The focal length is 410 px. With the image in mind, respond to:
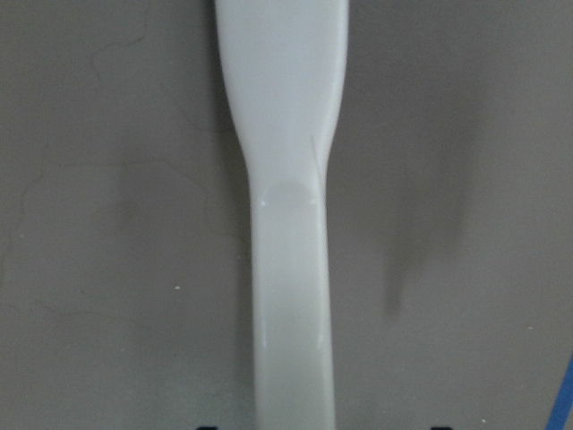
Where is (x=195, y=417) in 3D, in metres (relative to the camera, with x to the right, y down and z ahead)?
(-0.047, 0.104, 0.210)

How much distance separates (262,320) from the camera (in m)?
0.14

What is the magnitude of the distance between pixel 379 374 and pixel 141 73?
0.586 ft

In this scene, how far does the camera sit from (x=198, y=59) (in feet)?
0.55

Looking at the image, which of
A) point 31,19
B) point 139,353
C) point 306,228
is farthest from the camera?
point 139,353

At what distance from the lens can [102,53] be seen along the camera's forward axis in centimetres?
16.6

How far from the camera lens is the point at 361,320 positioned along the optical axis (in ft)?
0.66

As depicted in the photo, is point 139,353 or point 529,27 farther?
point 139,353

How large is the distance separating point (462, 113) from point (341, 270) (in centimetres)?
8.7

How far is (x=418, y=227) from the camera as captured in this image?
0.623ft

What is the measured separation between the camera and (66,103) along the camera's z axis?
0.560ft

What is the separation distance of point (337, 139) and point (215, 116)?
0.05 metres

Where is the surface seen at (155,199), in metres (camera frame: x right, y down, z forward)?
(-0.058, -0.006, 0.182)

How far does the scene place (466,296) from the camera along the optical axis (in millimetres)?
200

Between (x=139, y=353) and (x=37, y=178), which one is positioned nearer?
(x=37, y=178)

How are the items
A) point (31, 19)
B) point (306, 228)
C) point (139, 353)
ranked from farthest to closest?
point (139, 353) > point (31, 19) > point (306, 228)

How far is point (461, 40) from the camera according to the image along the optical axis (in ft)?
0.56

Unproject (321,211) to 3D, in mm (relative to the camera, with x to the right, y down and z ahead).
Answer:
(12, -1, 143)

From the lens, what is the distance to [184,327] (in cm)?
19.7

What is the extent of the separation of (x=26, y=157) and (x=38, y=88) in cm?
3.0

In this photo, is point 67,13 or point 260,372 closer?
point 260,372

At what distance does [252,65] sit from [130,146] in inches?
2.77

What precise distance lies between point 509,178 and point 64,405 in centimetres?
23.9
